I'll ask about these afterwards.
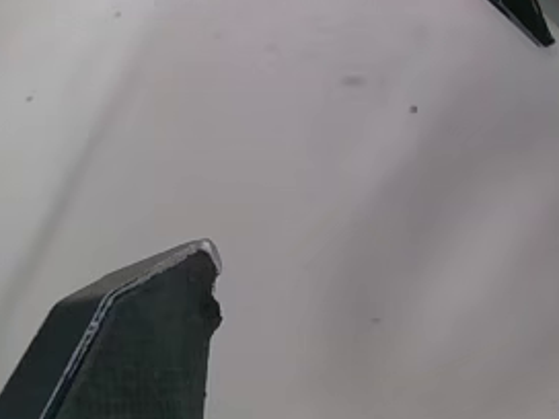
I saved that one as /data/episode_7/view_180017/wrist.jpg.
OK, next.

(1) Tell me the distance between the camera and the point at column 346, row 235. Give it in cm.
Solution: 17.9
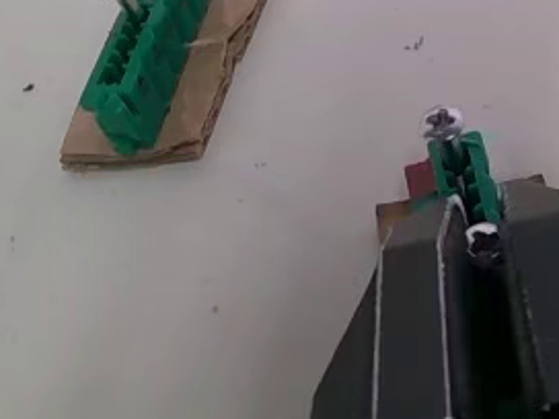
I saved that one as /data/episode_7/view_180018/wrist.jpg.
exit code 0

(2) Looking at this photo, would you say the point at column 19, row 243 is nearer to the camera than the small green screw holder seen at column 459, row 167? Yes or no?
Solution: no
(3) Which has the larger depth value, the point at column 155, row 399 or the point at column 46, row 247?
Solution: point at column 46, row 247
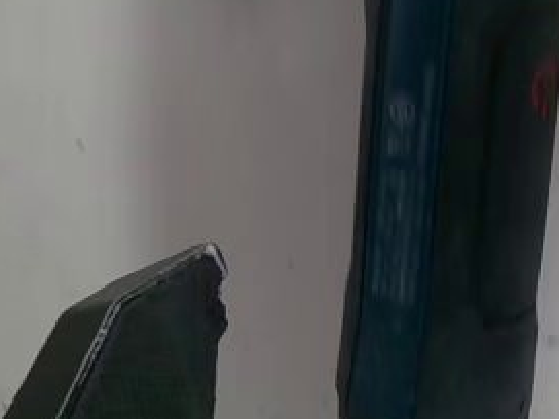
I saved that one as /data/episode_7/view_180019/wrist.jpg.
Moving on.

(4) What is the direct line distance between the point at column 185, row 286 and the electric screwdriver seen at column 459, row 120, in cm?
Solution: 5.1
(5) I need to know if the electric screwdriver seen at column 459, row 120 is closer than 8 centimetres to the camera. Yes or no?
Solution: no
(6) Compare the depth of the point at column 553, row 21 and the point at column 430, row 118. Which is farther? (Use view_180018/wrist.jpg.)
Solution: point at column 553, row 21
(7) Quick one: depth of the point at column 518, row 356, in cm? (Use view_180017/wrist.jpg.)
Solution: 15.4
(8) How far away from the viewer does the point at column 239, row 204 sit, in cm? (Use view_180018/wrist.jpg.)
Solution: 14.1
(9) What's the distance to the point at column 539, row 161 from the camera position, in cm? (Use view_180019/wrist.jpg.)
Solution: 12.7
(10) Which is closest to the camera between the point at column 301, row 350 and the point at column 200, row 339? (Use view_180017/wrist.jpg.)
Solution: point at column 200, row 339
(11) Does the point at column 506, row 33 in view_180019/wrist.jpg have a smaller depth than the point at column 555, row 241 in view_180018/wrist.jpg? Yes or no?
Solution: no
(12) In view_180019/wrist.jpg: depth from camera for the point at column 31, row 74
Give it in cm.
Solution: 19.1
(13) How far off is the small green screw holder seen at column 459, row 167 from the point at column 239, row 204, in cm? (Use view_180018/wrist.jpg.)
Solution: 4.8
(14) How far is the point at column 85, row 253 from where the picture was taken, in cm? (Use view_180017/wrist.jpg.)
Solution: 20.9
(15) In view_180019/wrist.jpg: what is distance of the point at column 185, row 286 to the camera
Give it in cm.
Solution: 9.9
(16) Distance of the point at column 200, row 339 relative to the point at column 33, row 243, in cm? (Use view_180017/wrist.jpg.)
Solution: 12.7
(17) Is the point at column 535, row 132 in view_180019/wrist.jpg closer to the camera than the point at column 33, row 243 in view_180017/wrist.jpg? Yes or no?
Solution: yes
